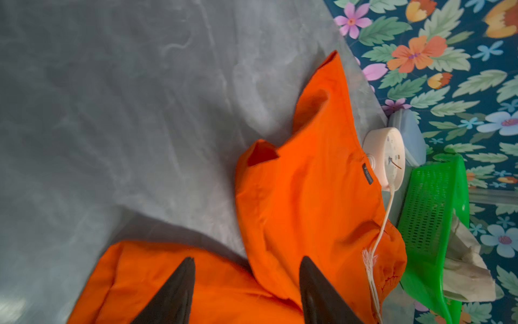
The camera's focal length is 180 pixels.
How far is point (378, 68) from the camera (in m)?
0.393
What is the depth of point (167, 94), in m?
0.161
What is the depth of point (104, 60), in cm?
13.5
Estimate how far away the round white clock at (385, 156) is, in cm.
35.1
